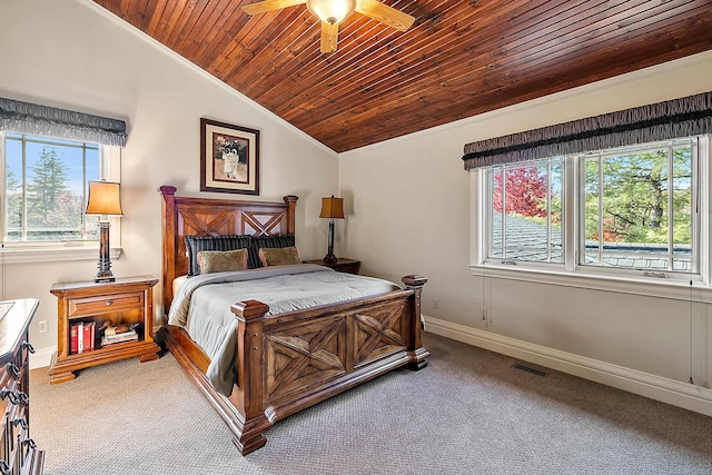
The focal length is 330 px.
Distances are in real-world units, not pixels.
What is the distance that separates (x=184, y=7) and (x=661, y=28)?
3.62 m

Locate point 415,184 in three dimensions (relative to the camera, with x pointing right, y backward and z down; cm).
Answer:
(72, -404, -65)

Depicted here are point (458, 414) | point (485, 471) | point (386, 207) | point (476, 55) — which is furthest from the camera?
point (386, 207)

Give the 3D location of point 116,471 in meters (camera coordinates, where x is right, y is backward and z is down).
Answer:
(-1.23, -1.70, 1.19)

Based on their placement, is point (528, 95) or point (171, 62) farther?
point (171, 62)

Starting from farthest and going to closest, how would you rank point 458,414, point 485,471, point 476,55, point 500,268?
point 500,268
point 476,55
point 458,414
point 485,471

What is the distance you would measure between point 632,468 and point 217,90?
4.80 m

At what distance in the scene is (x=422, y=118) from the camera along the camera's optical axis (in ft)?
12.1

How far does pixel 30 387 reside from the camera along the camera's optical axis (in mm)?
2584

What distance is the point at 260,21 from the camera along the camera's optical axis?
2828mm

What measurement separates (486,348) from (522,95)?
247 cm

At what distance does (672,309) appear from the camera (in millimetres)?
2404

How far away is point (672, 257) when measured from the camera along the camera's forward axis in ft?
8.11

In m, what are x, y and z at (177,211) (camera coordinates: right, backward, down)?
(-1.93, -3.60, -0.28)

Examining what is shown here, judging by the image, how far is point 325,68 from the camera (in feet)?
10.7

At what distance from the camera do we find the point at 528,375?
2.83 meters

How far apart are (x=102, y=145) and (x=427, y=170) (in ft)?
11.1

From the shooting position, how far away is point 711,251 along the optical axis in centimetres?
226

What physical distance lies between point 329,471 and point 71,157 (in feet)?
11.6

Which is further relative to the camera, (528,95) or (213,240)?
(213,240)

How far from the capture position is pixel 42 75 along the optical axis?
2.95 meters

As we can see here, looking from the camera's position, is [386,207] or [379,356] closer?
[379,356]

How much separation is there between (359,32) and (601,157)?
2.24 m
